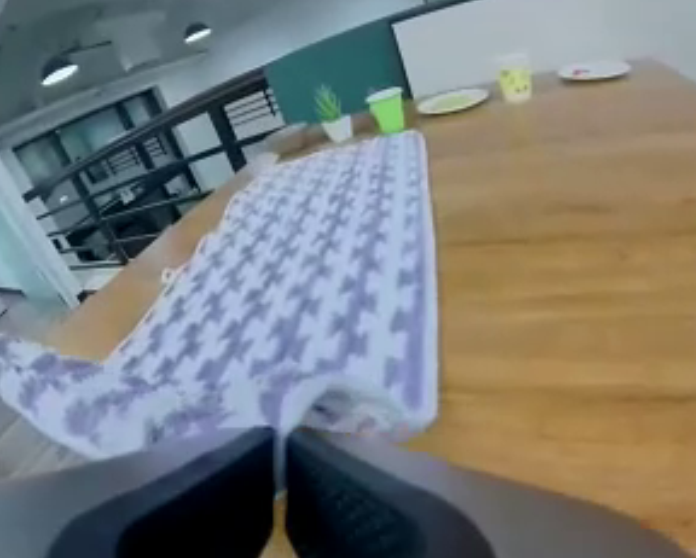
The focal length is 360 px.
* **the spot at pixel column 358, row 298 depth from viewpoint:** 0.328 metres.
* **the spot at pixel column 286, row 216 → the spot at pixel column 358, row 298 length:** 0.244 metres.
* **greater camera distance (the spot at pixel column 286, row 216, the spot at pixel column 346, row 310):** The spot at pixel column 286, row 216.
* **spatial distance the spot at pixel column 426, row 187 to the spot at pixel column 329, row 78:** 0.723 metres.
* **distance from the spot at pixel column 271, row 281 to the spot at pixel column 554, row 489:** 0.314 metres.
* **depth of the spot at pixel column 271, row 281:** 0.394 metres.
